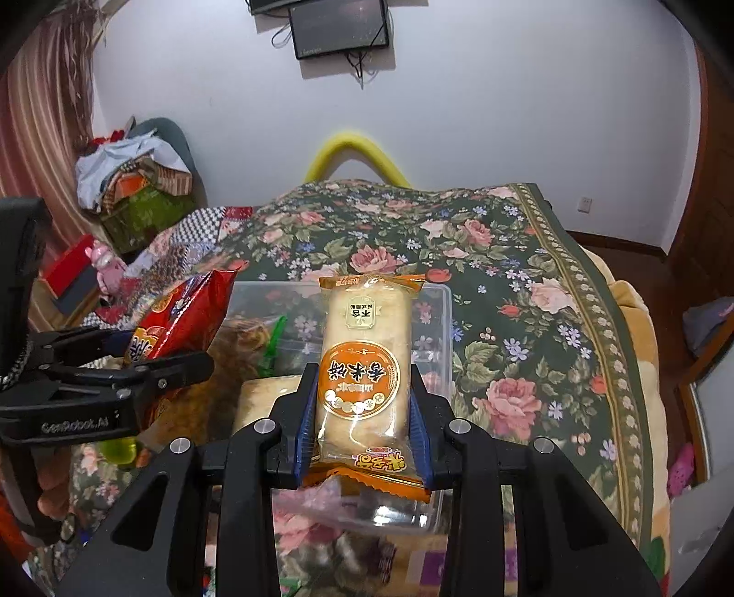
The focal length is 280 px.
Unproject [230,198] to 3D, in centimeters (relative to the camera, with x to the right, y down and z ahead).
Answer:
(-74.5, -62.1, 144.9)

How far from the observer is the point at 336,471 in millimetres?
85

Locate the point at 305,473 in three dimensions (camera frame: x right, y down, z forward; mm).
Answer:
(-15, 47, 69)

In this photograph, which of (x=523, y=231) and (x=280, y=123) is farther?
(x=280, y=123)

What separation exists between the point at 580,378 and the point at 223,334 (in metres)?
0.313

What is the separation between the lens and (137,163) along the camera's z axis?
0.970 metres

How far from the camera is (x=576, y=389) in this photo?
0.176 metres

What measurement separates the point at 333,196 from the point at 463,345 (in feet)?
1.378

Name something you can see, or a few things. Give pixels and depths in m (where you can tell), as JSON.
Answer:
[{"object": "pale pack", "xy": [262, 400], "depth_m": 0.185}, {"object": "yellow foam tube", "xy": [350, 141], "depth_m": 1.148}, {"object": "noodle packet", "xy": [184, 317], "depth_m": 0.138}, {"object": "orange-and-clear rice cracker pack", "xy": [363, 368]}, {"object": "floral bedspread", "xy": [505, 285], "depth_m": 0.285}, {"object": "green-clipped bag", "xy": [275, 340], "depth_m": 0.234}]

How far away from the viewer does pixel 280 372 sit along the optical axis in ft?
0.807

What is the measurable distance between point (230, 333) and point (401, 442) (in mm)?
191

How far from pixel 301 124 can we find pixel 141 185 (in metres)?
0.874

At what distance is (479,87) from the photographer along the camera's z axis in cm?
86.8

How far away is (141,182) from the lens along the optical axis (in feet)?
3.392

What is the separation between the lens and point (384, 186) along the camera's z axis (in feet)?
2.122

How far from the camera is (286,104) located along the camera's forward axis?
3.462 ft

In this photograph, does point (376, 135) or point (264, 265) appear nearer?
point (264, 265)

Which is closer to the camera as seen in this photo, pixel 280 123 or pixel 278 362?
pixel 278 362
